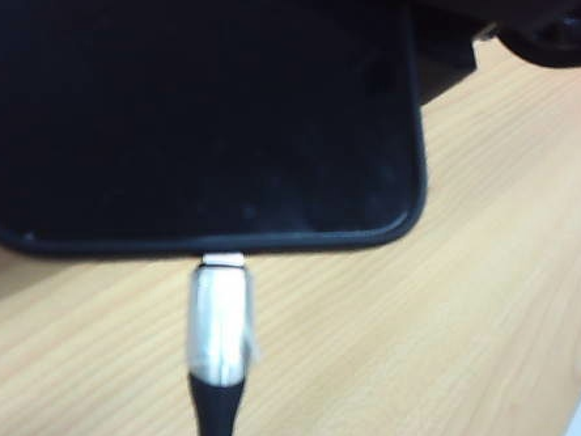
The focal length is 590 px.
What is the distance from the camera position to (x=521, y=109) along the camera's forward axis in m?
0.46

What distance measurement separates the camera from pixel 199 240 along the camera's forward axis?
0.09 m

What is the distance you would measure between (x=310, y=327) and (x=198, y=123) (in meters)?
0.15

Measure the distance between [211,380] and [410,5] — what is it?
0.264 ft

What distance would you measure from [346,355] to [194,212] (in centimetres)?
15.6

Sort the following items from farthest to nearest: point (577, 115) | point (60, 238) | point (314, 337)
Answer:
point (577, 115) > point (314, 337) > point (60, 238)

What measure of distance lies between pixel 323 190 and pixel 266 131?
14 millimetres

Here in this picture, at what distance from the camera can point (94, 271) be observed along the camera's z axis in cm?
18.8

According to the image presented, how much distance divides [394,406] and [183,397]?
0.302 ft

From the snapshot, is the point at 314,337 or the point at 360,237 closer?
the point at 360,237

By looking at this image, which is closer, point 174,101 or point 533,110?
point 174,101

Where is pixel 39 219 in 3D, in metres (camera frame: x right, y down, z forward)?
(-0.036, 0.000, 0.084)

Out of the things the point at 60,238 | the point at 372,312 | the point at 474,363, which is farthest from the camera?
the point at 474,363

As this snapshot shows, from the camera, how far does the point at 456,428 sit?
248 mm

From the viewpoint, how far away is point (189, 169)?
0.09m

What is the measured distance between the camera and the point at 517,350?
0.991 ft

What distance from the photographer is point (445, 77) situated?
147 millimetres

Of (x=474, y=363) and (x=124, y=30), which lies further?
(x=474, y=363)

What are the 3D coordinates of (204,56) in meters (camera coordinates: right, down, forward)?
(-0.014, -0.026, 0.098)

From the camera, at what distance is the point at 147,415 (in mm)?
174

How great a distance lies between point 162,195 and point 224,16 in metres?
0.03

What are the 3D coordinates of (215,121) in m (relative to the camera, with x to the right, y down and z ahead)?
(-0.012, -0.016, 0.096)

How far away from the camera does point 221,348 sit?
0.09 m
